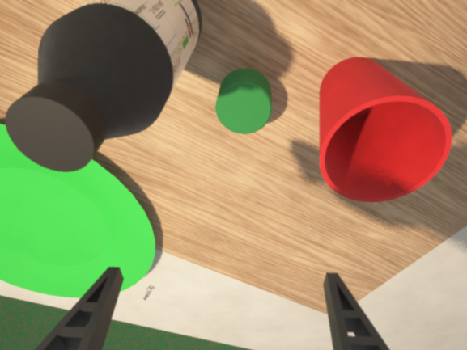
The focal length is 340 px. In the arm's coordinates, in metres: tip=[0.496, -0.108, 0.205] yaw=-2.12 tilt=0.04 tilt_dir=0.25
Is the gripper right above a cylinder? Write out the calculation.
Cylinder: pixel (244, 101)
Where the gripper would land: (241, 113)
Error right in the picture ≈ 0.001 m
Error up in the picture ≈ 0.009 m
Picture right, in the arm's axes = (cos(yaw), sin(yaw)) = (cos(-2.12), sin(-2.12)) = (-0.522, -0.853)
Picture up, in the arm's axes = (-sin(yaw), cos(yaw)) = (0.853, -0.522)
Move = error right * picture right + error up * picture up = 0.001 * (-0.522, -0.853) + 0.009 * (0.853, -0.522) = (0.007, -0.006) m
Target = tip + move = (0.496, -0.108) + (0.007, -0.006) = (0.503, -0.114) m
Length of the move = sqrt(0.007^2 + (-0.006)^2) = 0.009 m
Lined up (within 0.02 m)? 0.009 < 0.02, so yes
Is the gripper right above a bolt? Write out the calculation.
Bolt: pixel (148, 291)
Where the gripper would land: (241, 113)
Error right in the picture ≈ -0.125 m
Error up in the picture ≈ -0.277 m
Picture right, in the arm's axes = (cos(yaw), sin(yaw)) = (cos(-2.12), sin(-2.12)) = (-0.522, -0.853)
Picture up, in the arm's axes = (-sin(yaw), cos(yaw)) = (0.853, -0.522)
Move = error right * picture right + error up * picture up = -0.125 * (-0.522, -0.853) + (-0.277) * (0.853, -0.522) = (-0.171, 0.251) m
Target = tip + move = (0.496, -0.108) + (-0.171, 0.251) = (0.325, 0.143) m
Length of the move = sqrt((-0.171)^2 + 0.251^2) = 0.304 m
Lined up (within 0.02 m)? 0.304 >= 0.02, so no
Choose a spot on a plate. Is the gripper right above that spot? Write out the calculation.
Plate: pixel (56, 222)
Where the gripper would land: (241, 113)
Error right in the picture ≈ -0.209 m
Error up in the picture ≈ -0.154 m
Picture right, in the arm's axes = (cos(yaw), sin(yaw)) = (cos(-2.12), sin(-2.12)) = (-0.522, -0.853)
Picture up, in the arm's axes = (-sin(yaw), cos(yaw)) = (0.853, -0.522)
Move = error right * picture right + error up * picture up = -0.209 * (-0.522, -0.853) + (-0.154) * (0.853, -0.522) = (-0.022, 0.259) m
Target = tip + move = (0.496, -0.108) + (-0.022, 0.259) = (0.474, 0.151) m
Length of the move = sqrt((-0.022)^2 + 0.259^2) = 0.260 m
Lined up (within 0.02 m)? 0.260 >= 0.02, so no
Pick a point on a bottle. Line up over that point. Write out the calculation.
Bottle: pixel (102, 78)
Where the gripper would land: (241, 113)
Error right in the picture ≈ -0.048 m
Error up in the picture ≈ 0.069 m
Picture right, in the arm's axes = (cos(yaw), sin(yaw)) = (cos(-2.12), sin(-2.12)) = (-0.522, -0.853)
Picture up, in the arm's axes = (-sin(yaw), cos(yaw)) = (0.853, -0.522)
Move = error right * picture right + error up * picture up = -0.048 * (-0.522, -0.853) + 0.069 * (0.853, -0.522) = (0.084, 0.005) m
Target = tip + move = (0.496, -0.108) + (0.084, 0.005) = (0.580, -0.103) m
Length of the move = sqrt(0.084^2 + 0.005^2) = 0.084 m
Lined up to begin with (within 0.02 m)? 0.084 >= 0.02, so no
